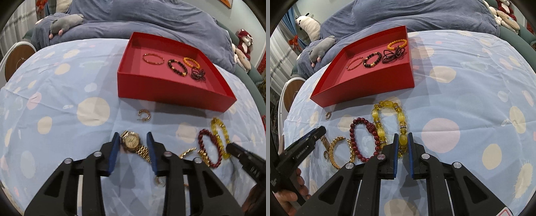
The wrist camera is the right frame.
Prompt: How far is pixel (x=354, y=144) from where the picture was taken?
Response: approx. 13.6 cm

Prompt: How far is the red tray at (x=369, y=87) from me, looking through this camera?
Response: approx. 16.0 cm

Prompt: Under 10 cm from the camera, pixel (x=336, y=140)?
Response: no

Prompt: Distance of pixel (x=323, y=104) from the lens?
Response: approx. 19.5 cm

Prompt: How far is pixel (x=336, y=140) to the red tray at (x=369, y=87)?
Response: approx. 10.9 cm

Prompt: Report the point-to-point distance between pixel (x=323, y=104) and pixel (x=476, y=122).
Response: approx. 30.5 cm

